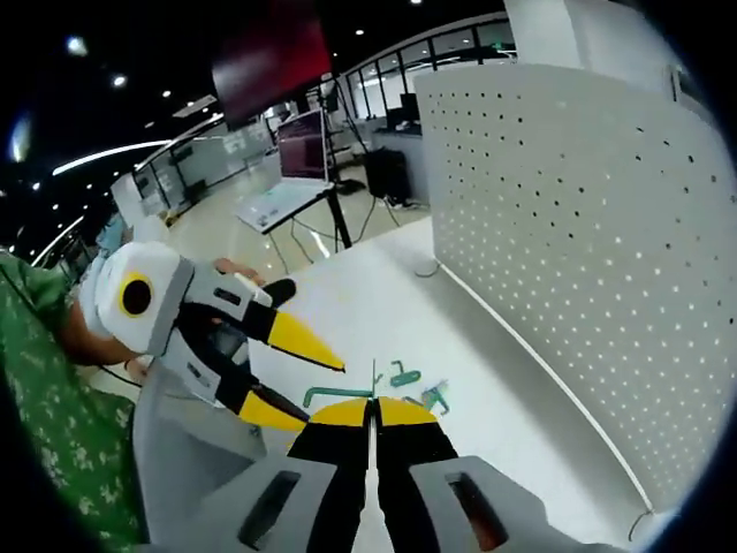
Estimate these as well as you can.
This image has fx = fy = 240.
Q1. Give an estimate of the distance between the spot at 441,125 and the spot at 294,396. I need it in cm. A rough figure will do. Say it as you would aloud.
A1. forty-six centimetres

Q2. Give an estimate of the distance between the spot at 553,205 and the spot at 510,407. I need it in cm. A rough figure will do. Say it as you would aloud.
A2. twenty-six centimetres

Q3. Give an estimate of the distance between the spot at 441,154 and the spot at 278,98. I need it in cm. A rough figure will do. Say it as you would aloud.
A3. forty-nine centimetres

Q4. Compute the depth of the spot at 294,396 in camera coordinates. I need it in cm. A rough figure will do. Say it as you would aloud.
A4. thirty-four centimetres

